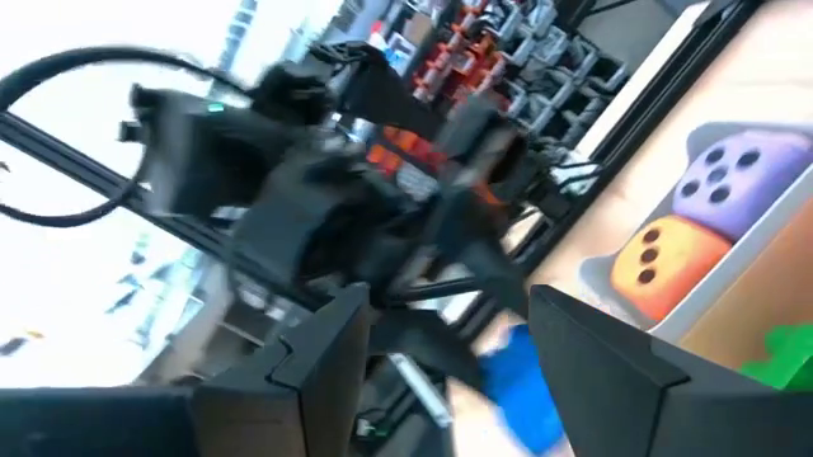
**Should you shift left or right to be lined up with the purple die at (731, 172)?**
right

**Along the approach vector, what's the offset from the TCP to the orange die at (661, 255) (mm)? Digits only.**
212

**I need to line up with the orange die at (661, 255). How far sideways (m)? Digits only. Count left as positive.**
-0.197

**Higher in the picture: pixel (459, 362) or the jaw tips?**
the jaw tips

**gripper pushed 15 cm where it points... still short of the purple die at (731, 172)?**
yes

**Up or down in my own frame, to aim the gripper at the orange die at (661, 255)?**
down

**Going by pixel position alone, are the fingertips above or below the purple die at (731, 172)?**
below

